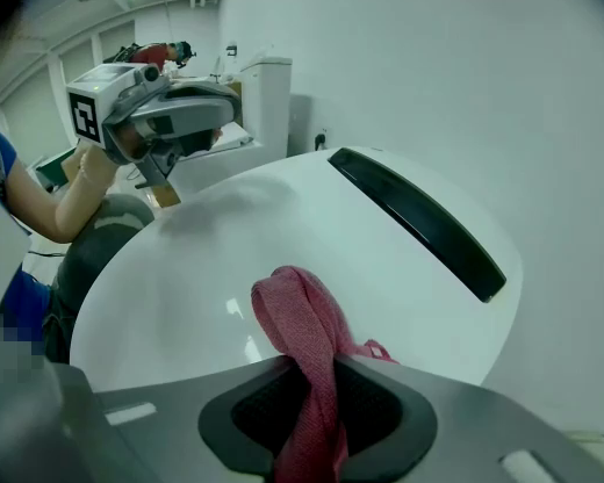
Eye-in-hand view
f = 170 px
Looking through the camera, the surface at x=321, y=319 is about 100 mm away.
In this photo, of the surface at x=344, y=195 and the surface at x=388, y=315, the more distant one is the surface at x=344, y=195.
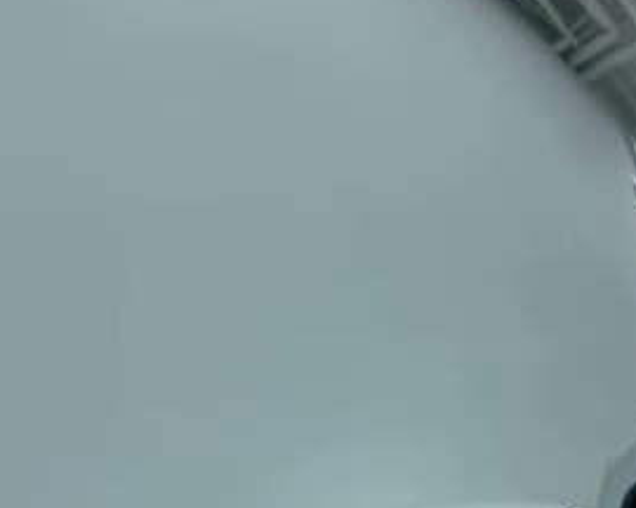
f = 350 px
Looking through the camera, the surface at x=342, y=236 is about 521 mm away.
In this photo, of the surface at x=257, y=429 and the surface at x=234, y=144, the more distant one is the surface at x=234, y=144.
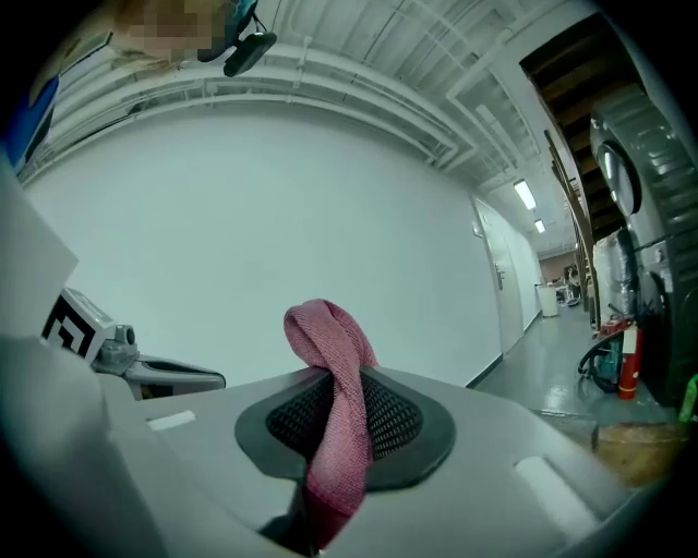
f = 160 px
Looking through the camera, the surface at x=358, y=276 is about 808 mm away.
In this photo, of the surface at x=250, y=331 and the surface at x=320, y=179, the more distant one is the surface at x=320, y=179.
